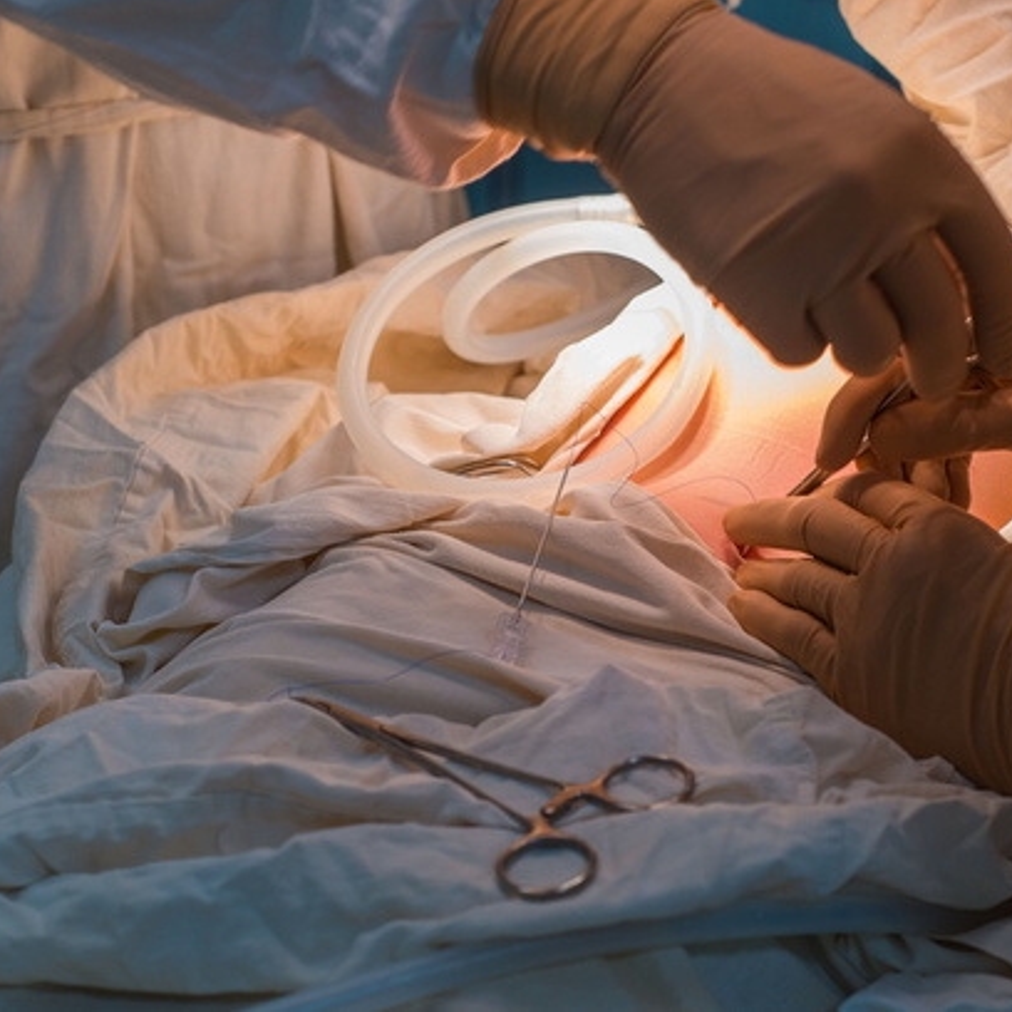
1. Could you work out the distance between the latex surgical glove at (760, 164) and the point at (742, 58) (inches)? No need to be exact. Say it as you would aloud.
Two inches
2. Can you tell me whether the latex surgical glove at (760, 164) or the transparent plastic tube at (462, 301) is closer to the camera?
The latex surgical glove
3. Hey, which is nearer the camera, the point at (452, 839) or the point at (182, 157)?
The point at (452, 839)
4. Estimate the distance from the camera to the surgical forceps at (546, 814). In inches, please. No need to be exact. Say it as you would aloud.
Twenty-nine inches
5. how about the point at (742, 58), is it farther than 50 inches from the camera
No
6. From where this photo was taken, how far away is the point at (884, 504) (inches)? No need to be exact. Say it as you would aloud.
Thirty-five inches
